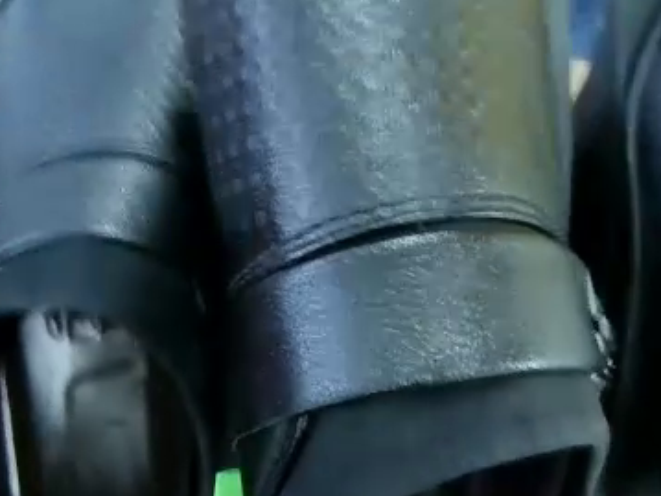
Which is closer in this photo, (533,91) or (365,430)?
(365,430)

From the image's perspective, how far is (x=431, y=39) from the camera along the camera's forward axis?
110mm

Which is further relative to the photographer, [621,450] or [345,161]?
[621,450]

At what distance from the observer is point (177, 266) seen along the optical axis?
0.142 m

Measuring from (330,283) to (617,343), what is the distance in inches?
6.79

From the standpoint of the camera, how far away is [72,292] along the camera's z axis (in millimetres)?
129

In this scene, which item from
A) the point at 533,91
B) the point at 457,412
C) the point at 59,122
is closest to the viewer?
the point at 457,412

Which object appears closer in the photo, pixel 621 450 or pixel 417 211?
pixel 417 211

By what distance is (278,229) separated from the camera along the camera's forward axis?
0.108m

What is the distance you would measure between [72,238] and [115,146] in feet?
0.089

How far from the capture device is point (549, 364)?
0.314 ft

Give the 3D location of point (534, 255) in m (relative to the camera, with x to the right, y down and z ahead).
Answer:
(0.032, 0.001, 0.102)

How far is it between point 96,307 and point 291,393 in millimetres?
51

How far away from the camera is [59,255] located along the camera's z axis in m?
0.134

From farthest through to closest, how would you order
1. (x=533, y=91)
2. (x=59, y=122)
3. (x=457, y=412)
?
(x=59, y=122)
(x=533, y=91)
(x=457, y=412)

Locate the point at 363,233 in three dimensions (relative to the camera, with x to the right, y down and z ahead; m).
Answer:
(0.005, -0.002, 0.103)

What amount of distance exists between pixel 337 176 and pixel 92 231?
0.203 ft

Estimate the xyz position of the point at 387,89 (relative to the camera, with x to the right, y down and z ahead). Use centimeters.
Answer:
(1.0, -2.6, 10.8)

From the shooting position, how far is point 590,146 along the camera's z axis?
0.864ft

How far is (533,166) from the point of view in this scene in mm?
112

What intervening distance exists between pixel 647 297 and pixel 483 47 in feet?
0.478

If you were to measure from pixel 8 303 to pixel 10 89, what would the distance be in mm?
72

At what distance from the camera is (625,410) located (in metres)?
0.224
